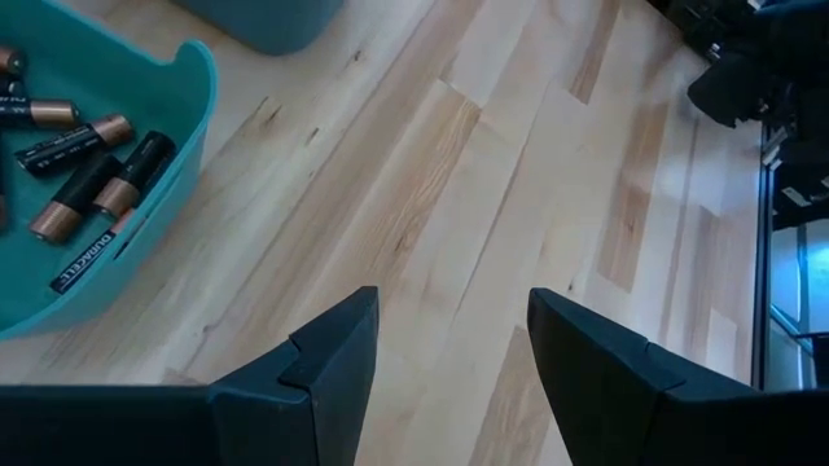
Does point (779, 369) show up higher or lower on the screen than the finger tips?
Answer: lower
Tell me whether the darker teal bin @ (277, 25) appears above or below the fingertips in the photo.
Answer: above
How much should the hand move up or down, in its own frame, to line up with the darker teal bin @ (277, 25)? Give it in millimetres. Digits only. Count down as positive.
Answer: -89
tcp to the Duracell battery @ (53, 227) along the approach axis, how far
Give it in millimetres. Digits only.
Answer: 85
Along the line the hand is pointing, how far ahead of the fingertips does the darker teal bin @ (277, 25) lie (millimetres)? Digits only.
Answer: 171
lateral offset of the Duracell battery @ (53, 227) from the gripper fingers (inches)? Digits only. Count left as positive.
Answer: +7.0
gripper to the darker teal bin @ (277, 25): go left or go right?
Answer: left
